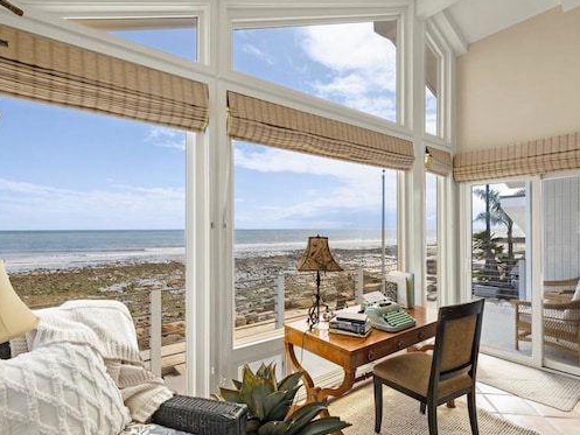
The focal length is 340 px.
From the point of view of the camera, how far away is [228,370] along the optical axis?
2.08m

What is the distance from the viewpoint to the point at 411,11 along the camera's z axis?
324 cm

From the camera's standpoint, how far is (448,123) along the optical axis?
3.88 metres

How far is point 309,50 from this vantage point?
8.78 ft

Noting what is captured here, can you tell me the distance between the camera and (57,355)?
3.97 ft

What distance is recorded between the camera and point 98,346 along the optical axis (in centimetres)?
139

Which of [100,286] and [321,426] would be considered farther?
[100,286]

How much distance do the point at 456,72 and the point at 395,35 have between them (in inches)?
43.9

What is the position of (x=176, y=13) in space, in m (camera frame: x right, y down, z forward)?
(-0.68, -1.23, 2.06)

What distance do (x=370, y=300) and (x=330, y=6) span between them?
225cm

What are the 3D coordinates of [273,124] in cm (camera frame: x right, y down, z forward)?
(-11, -61, 224)

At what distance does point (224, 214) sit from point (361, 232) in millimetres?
1443

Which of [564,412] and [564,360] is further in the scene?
[564,360]

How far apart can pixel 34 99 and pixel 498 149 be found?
3.80m

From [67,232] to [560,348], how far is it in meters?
4.04

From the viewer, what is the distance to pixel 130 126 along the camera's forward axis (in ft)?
6.38

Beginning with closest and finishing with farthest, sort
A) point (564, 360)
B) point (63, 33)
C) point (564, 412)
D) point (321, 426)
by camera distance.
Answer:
point (321, 426) → point (63, 33) → point (564, 412) → point (564, 360)

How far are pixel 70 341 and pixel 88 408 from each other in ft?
0.96

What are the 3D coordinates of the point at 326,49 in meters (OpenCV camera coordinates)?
(0.30, -1.37, 2.78)

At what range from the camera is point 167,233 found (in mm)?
2030

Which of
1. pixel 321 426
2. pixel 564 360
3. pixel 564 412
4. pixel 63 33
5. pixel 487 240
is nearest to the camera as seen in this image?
pixel 321 426

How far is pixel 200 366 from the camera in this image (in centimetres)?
201

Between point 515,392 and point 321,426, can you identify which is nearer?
point 321,426
